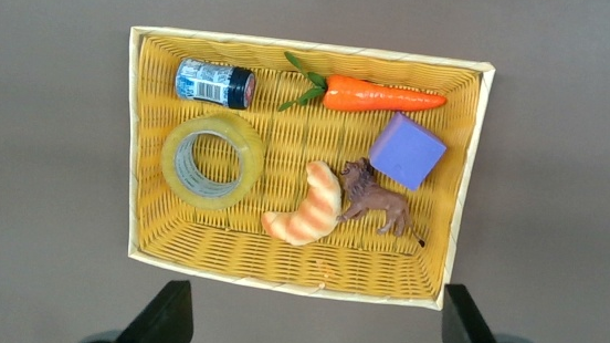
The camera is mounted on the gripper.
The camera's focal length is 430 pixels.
Q1. Shifting the tape which way, right or left in the camera view, would widen the horizontal gap between it and the carrot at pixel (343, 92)?
A1. Left.

Q2. If a person described the carrot as being to the left of the tape here, did they make an error?
A2. Yes.

Q3. If you cropped rows off the bottom of the photo one at a time, which of the tape or the carrot would disappear first?
A3. The tape.

Q4. If pixels are streamed from the bottom row upward, does the tape arrive after the carrot?
A4. No.

